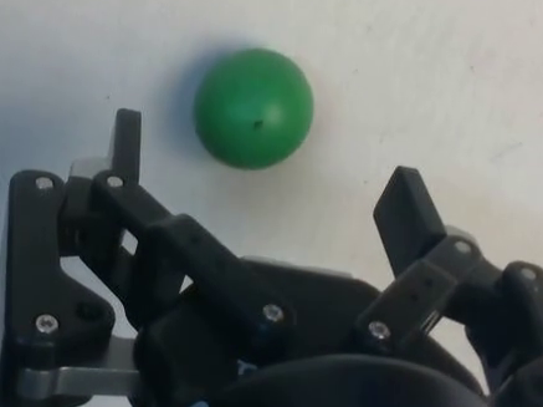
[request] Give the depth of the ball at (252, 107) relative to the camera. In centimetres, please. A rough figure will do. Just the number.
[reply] 26
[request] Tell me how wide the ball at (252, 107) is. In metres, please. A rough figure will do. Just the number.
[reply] 0.04
